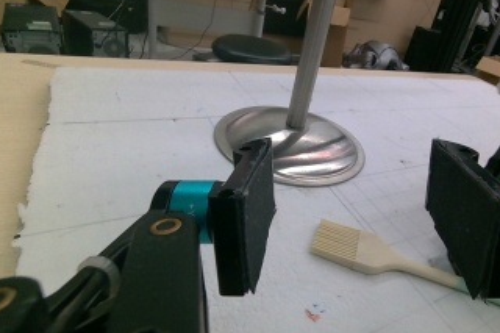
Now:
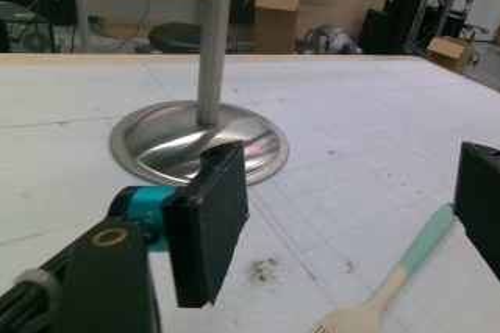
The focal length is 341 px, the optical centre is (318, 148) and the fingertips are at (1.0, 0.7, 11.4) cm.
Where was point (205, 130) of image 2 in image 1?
[292, 132]
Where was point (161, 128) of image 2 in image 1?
[255, 129]
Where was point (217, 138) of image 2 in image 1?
[302, 140]
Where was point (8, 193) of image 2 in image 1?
[147, 173]
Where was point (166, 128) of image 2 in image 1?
[259, 129]
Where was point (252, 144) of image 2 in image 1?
[332, 148]
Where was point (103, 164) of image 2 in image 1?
[213, 156]
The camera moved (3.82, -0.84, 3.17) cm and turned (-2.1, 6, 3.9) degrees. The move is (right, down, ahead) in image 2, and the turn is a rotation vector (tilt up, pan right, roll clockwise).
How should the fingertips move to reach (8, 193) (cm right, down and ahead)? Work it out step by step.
In image 1: (147, 173)
Lens distortion: small
With the camera's turn undone = (147, 173) rotated by (2.1, -6, -3.9) degrees = (102, 175)
Disparity in x = 102 − 8 = 94 px
Pixels from centre = 102 − 318 = -216 px
Depth = (focal length × move right − pixels from centre × move ahead) / disparity = (341 × 3.82 − (-216) × 3.17) / 94 = (1302.62 − (-684.72)) / 94 = 1987.34 / 94 = 21.1 cm
Right of the camera ≈ -19.4 cm
Down from the camera ≈ 2.8 cm
From the fingertips = (right, down, depth) − fingertips = (-19.4, 2.8, 21.1) − (1.0, 0.7, 11.4) = (-20.4, 2.1, 9.7) cm
Between the fingers? no
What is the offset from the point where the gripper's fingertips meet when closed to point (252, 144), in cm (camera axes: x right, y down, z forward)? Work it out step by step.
In image 1: (332, 148)
Lens distortion: small
With the camera's turn undone = (332, 148) rotated by (2.1, -6, -3.9) degrees = (296, 136)
Disparity in x = 296 − 252 = 44 px
Pixels from centre = 296 − 318 = -22 px
Depth = (focal length × move right − pixels from centre × move ahead) / disparity = (341 × 3.82 − (-22) × 3.17) / 44 = (1302.62 − (-69.74)) / 44 = 1372.36 / 44 = 31.2 cm
Right of the camera = (x − centre x) × depth / focal length = (252 − 318) × 31.2 / 341 = -6.0 cm
Down from the camera = (y − centre y) × depth / focal length = (144 − 148) × 31.2 / 341 = -0.4 cm
From the fingertips = (right, down, depth) − fingertips = (-6.0, -0.4, 31.2) − (1.0, 0.7, 11.4) = (-7.0, -1.1, 19.8) cm
Between the fingers? no
